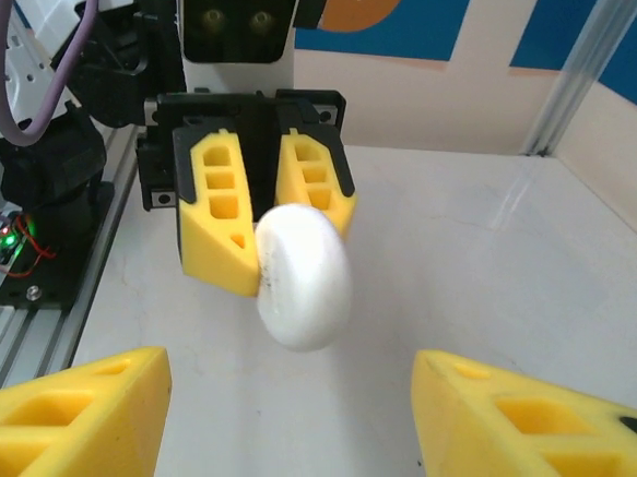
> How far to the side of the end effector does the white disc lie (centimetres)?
Right: 0.4 centimetres.
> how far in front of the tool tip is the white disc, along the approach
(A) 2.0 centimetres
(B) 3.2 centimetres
(B) 3.2 centimetres
